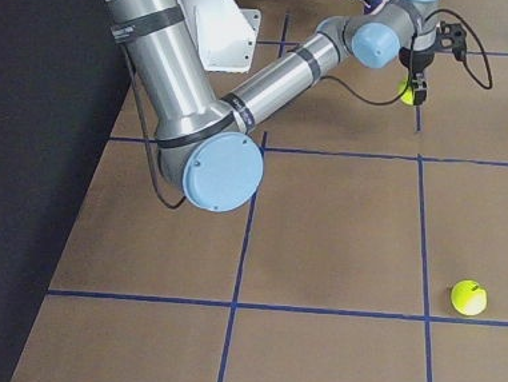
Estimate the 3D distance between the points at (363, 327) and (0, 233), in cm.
76.8
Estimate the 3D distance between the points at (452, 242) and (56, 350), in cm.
85.1
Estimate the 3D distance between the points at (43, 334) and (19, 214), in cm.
26.4
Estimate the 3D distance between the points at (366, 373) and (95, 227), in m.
0.679
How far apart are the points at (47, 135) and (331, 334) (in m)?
0.792
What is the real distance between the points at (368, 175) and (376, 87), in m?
0.301
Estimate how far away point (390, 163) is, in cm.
123.0
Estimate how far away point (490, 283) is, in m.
1.053
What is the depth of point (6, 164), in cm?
100.2
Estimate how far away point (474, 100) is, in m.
1.353
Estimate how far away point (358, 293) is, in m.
1.039
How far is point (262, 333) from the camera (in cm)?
99.3
